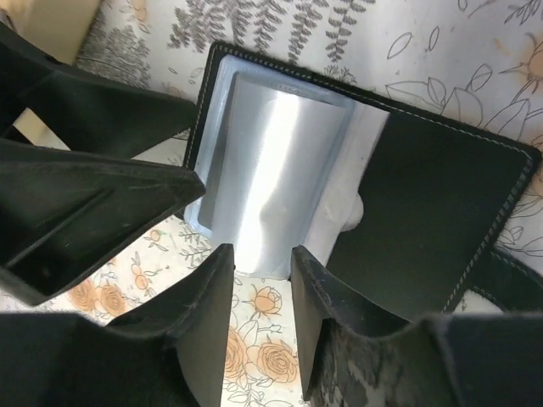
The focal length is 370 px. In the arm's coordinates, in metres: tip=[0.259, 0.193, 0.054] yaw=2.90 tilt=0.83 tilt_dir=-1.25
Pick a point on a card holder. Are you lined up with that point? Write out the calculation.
Card holder: at (449, 173)
Going straight down, the gripper lands at: (299, 232)
Error right in the picture: about 0.062 m
Error up in the picture: about 0.032 m
Picture right, in the arm's axes = (cos(yaw), sin(yaw)) = (cos(2.90), sin(2.90)) = (-0.971, 0.239)
Picture up, in the arm's axes = (-sin(yaw), cos(yaw)) = (-0.239, -0.971)
Move = error right * picture right + error up * picture up = 0.062 * (-0.971, 0.239) + 0.032 * (-0.239, -0.971) = (-0.068, -0.016) m
Goal = tip + move = (0.259, 0.193) + (-0.068, -0.016) = (0.191, 0.177) m
Length of the move = sqrt((-0.068)^2 + (-0.016)^2) = 0.070 m
Lined up (within 0.02 m)? 0.070 >= 0.02, so no
